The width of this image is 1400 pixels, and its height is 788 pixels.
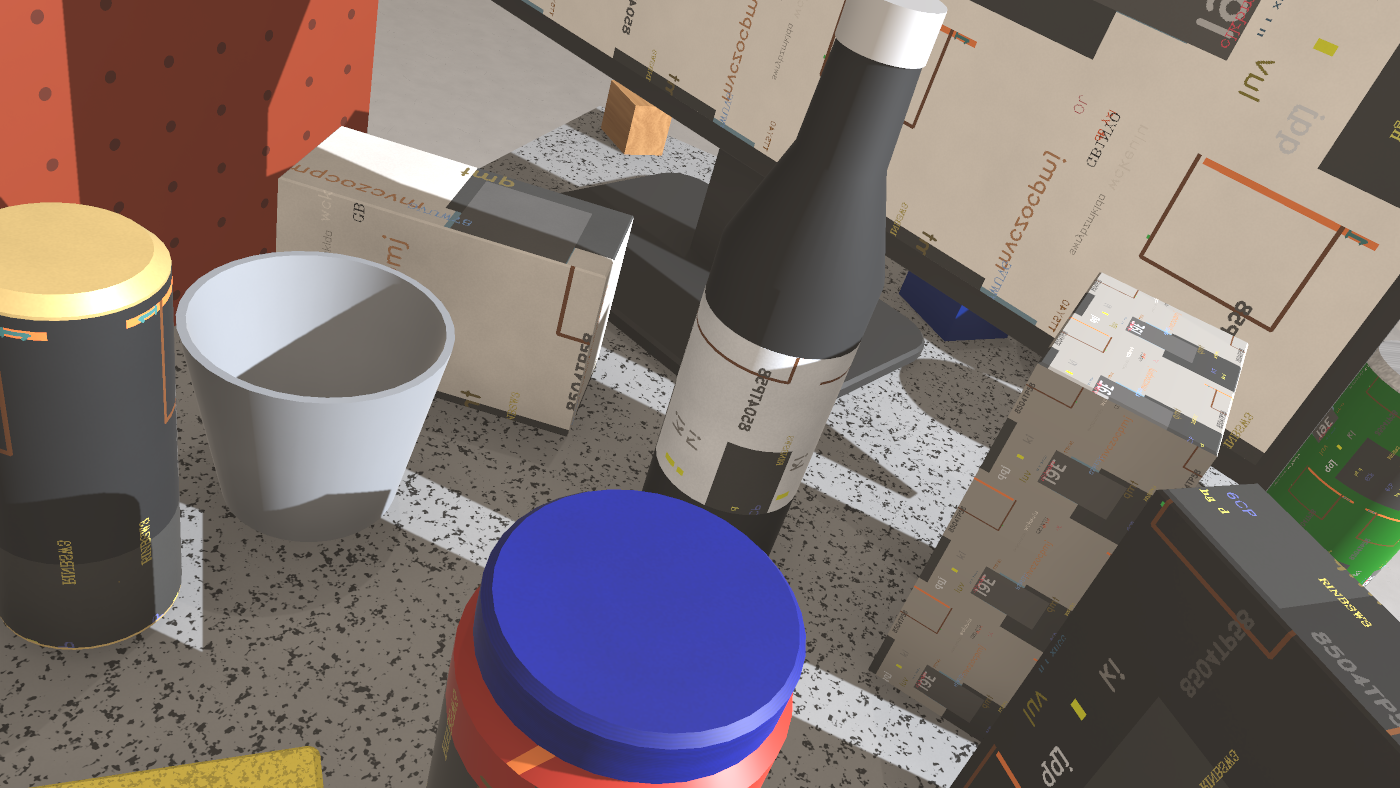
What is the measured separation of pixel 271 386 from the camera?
1.364ft

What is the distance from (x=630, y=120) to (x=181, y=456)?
40.9 cm

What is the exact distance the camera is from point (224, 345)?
1.273 feet

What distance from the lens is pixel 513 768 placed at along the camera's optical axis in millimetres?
200

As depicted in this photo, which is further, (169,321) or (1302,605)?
(169,321)

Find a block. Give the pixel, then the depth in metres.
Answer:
(634, 122), 0.722 metres

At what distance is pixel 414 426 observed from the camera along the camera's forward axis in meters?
0.378

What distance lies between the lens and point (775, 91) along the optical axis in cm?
54.3

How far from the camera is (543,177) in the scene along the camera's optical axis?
2.215 ft

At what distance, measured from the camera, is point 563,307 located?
438 mm

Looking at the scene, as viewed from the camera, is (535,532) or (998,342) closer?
(535,532)

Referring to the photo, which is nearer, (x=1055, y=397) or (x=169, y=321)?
(x=169, y=321)

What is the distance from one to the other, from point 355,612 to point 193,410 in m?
0.124

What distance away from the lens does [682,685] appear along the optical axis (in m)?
0.201

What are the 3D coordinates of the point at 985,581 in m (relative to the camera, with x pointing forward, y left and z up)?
(0.368, -0.100, -0.065)

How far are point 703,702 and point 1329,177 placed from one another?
32.8cm

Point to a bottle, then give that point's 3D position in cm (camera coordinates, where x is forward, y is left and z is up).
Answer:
[794,284], at (34.7, -3.1, 3.6)

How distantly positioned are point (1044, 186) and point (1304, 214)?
4.05 inches

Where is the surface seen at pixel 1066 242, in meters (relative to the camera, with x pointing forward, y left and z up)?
(0.461, -0.160, 0.066)
